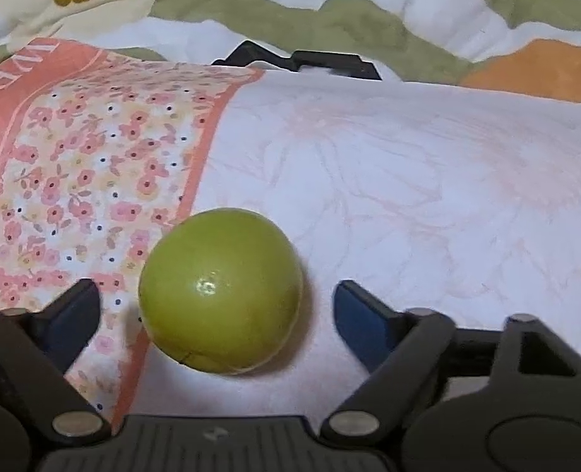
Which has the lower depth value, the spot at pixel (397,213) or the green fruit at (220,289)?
the green fruit at (220,289)

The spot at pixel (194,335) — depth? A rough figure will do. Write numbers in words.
one hundred thirty-eight millimetres

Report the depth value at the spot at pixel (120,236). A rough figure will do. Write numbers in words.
one hundred ninety-four millimetres

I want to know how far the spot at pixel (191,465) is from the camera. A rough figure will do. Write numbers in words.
fifty-three millimetres

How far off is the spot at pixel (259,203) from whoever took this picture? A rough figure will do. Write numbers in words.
one hundred ninety-three millimetres

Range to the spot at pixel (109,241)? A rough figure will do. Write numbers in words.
one hundred ninety-four millimetres

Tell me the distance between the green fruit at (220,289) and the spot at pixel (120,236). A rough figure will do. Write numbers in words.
eighty-two millimetres

